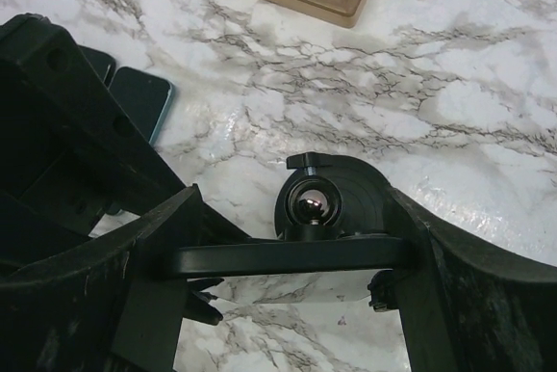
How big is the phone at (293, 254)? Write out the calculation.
Real size ≈ 6.7 cm
Edge pixels: (167, 261), (412, 249)
Size in the image = √((412 − 167)² + (261 − 249)²) = 245 px
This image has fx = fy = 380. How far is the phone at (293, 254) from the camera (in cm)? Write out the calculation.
Distance from the camera = focal length × real size ÷ size in the image = 380 × 6.7 ÷ 245 = 10.4 cm
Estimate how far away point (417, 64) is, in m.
0.362
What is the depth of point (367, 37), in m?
0.374
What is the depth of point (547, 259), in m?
0.315
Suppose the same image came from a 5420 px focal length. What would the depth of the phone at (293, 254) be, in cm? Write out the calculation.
Distance from the camera = focal length × real size ÷ size in the image = 5420 × 6.7 ÷ 245 = 148.2 cm
